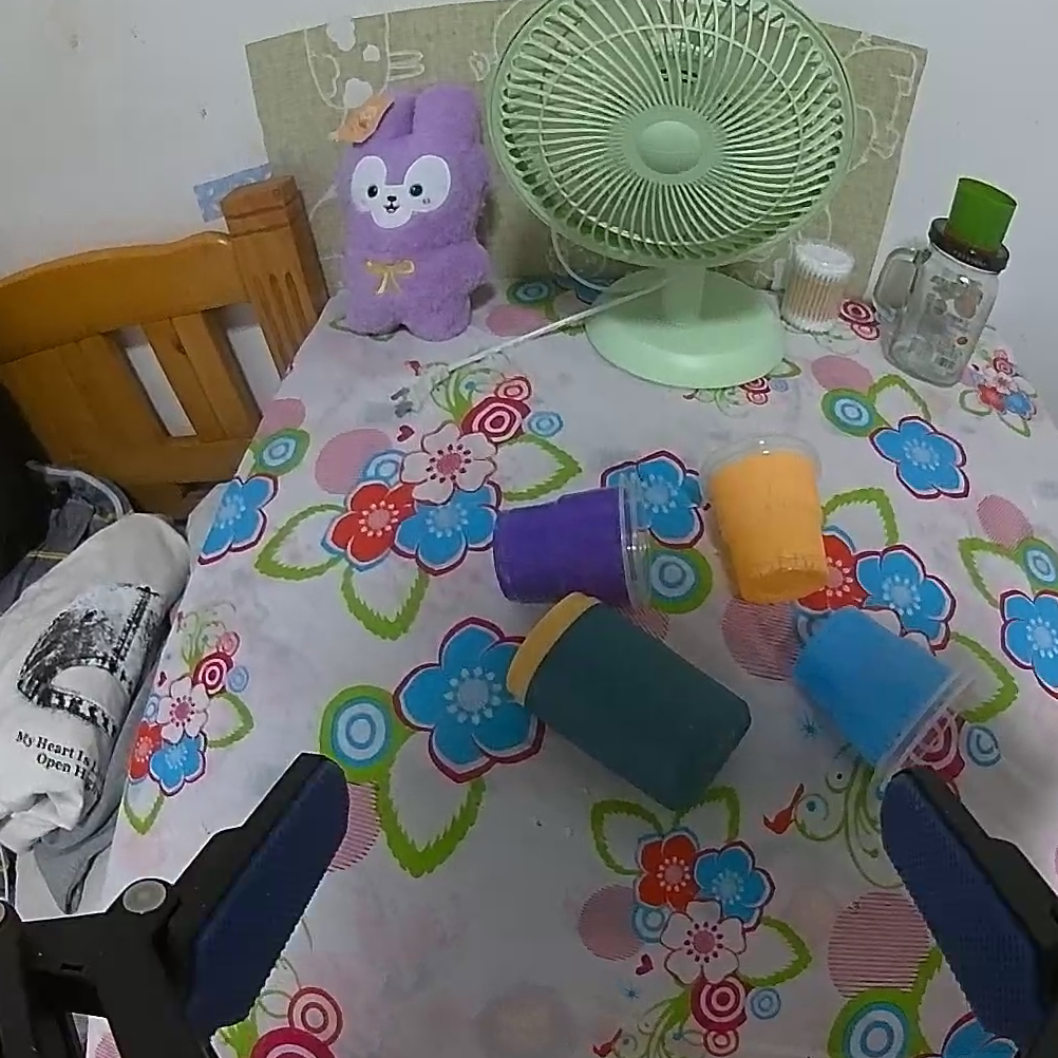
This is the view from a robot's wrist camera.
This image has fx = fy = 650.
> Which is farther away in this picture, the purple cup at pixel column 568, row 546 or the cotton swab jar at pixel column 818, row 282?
The cotton swab jar
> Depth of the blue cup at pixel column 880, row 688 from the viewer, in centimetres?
29.2 centimetres
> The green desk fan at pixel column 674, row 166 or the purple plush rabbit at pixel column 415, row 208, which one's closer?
The green desk fan
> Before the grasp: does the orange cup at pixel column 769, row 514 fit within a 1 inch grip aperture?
Nope
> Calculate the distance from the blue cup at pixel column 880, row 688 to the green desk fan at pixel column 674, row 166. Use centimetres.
30.4 centimetres
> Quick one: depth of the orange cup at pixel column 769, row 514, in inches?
14.1 inches
